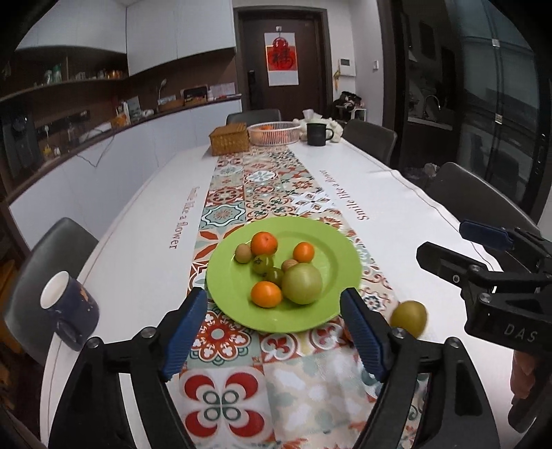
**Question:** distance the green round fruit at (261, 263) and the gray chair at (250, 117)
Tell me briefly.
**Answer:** About 124.4 cm apart.

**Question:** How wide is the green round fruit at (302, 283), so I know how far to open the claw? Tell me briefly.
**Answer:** It measures about 4.7 cm.

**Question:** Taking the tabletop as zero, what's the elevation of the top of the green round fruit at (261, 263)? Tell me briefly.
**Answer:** It reaches 3.2 cm.

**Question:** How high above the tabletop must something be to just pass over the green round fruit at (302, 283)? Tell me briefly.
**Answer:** It reaches 5.3 cm.

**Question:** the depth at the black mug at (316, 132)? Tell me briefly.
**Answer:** It's about 80.9 cm away.

